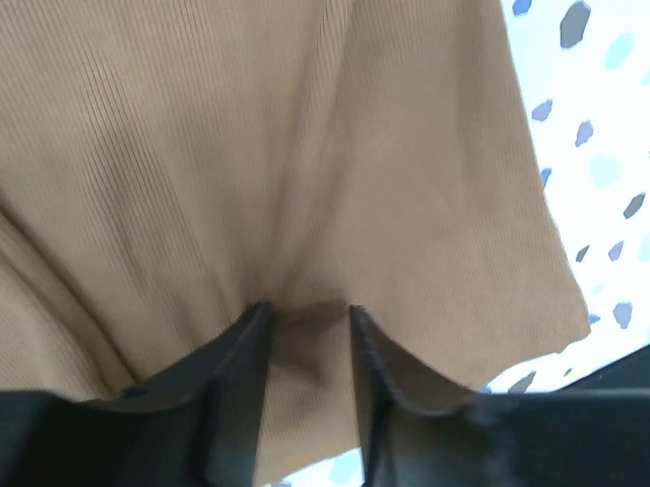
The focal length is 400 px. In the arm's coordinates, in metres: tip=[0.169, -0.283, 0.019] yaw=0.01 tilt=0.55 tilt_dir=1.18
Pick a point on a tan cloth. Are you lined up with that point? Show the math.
Tan cloth: at (210, 156)
Spot straight below the gripper: (309, 310)
Gap right in the image ≈ -0.030 m
Gap up in the image ≈ 0.057 m
Image right, in the arm's axes = (cos(yaw), sin(yaw)) = (cos(0.01), sin(0.01)) = (1.000, 0.010)
Image up, in the arm's axes = (-sin(yaw), cos(yaw)) = (-0.010, 1.000)
Move = gap right × image right + gap up × image up = -0.030 × (1.000, 0.010) + 0.057 × (-0.010, 1.000) = (-0.031, 0.057) m
New position = tip + move = (0.169, -0.283) + (-0.031, 0.057) = (0.138, -0.226) m
Length of the move = √((-0.031)² + 0.057²) = 0.065 m
Lined up (within 0.02 m)? 0.065 ≥ 0.02, so no
